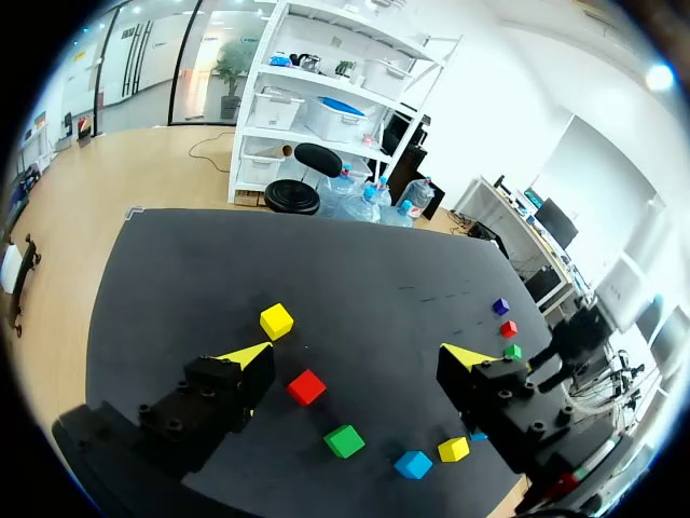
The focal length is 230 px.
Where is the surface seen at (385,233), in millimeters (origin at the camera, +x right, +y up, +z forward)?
(69, 69, 520)

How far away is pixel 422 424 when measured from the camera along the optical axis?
0.253 metres

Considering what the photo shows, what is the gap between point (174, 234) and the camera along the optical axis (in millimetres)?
285

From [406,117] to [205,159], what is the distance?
1.898 m

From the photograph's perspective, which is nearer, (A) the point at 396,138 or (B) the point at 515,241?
(A) the point at 396,138

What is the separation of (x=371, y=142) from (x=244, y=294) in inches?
65.10

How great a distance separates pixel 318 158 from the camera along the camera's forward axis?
1139 mm

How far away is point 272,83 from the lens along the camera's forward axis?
1.168 metres

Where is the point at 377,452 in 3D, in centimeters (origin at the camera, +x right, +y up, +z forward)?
(2.8, -23.6, 20.9)

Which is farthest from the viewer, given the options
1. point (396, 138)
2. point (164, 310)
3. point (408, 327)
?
point (396, 138)

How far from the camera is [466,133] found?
75.43 inches

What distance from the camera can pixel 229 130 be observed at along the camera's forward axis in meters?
2.204

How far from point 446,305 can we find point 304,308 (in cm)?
29.3

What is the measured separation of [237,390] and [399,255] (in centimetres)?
44.7

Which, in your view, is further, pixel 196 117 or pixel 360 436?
pixel 196 117

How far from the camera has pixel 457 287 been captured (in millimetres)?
502

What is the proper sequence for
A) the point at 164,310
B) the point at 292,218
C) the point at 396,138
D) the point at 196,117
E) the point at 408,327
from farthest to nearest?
the point at 196,117 → the point at 396,138 → the point at 292,218 → the point at 408,327 → the point at 164,310

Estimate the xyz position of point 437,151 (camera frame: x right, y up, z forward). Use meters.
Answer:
(0.858, 1.177, 2.072)

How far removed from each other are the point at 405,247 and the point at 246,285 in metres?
0.355

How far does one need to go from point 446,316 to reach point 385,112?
73.85 inches

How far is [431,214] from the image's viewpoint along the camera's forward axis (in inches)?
91.71

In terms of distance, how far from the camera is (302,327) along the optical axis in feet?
0.959

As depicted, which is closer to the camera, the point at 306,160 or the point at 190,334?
the point at 190,334
